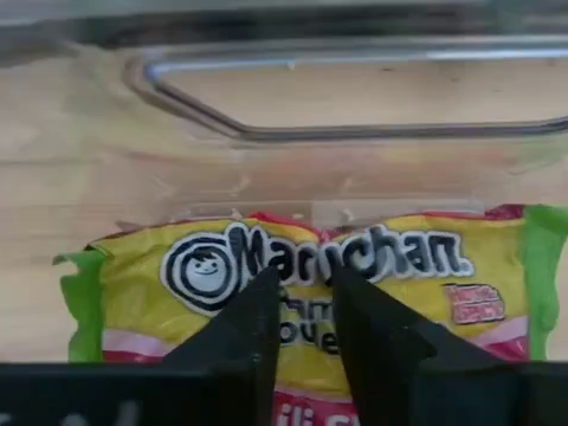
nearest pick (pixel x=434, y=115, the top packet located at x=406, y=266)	the top packet located at x=406, y=266
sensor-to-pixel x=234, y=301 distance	82 mm
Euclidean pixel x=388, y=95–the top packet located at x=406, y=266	70 mm
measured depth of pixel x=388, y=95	144 mm
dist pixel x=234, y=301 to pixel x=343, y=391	41 mm
